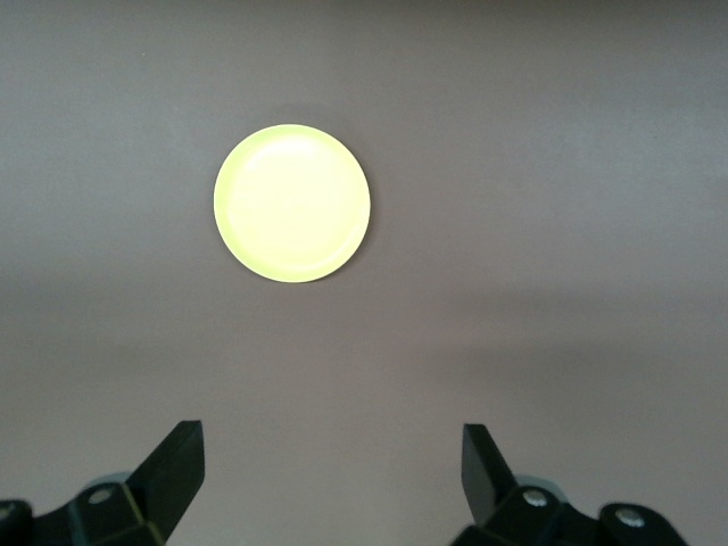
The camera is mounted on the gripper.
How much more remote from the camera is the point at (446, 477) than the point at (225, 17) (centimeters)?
8.6

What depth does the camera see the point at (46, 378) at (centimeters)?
57.2

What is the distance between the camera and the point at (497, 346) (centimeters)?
56.3

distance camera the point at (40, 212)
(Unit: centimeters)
53.9

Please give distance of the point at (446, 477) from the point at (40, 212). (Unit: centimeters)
62.2

